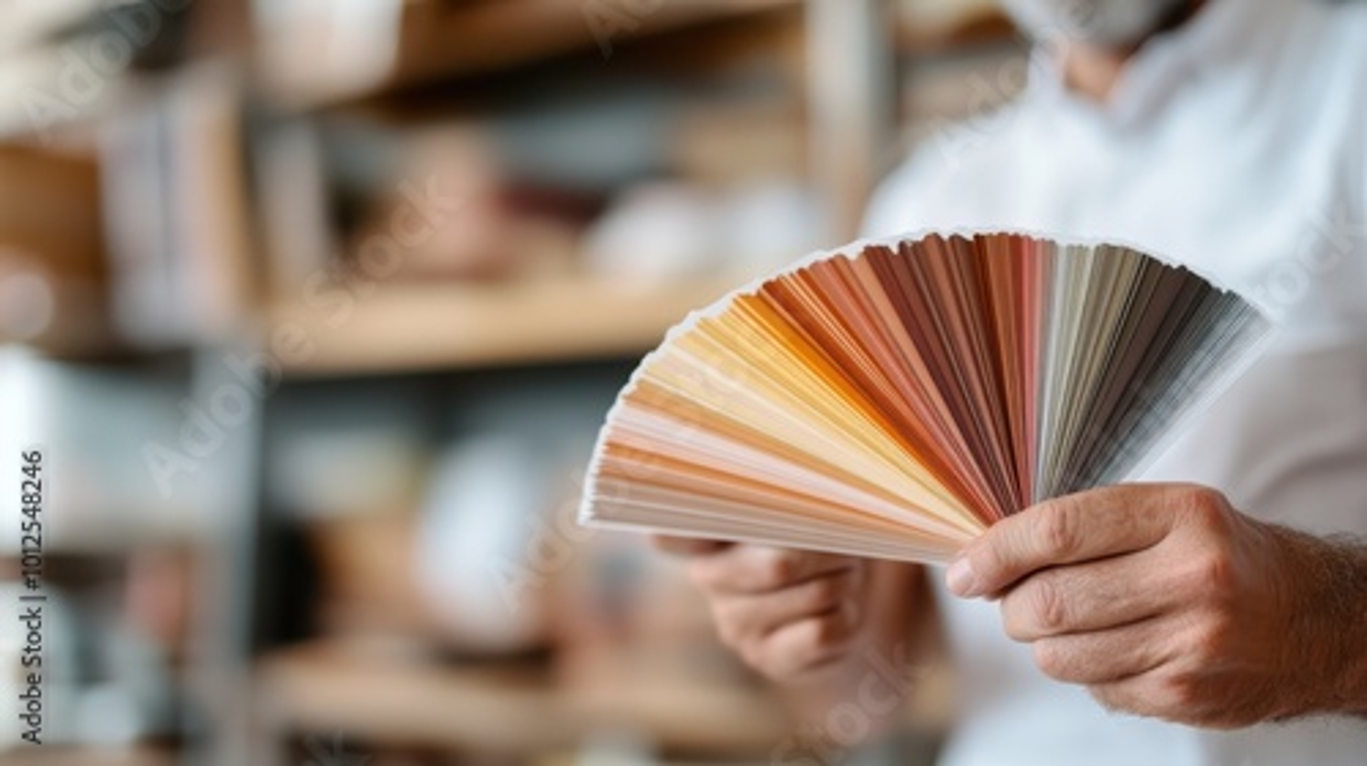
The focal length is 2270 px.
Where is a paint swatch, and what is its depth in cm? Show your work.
Position in the image: (914, 392)
Edge pixels: (591, 463), (1264, 321)
Span in pixels = √((1264 − 591)² + (463 − 321)²) = 688 px
Real span ≈ 31.0 cm
Depth = focal length × real span ÷ span in pixels = 2270 × 31.0 ÷ 688 = 102.3 cm
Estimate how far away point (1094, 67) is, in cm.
130.0
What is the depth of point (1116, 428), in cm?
102.9
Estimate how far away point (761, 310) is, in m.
1.02
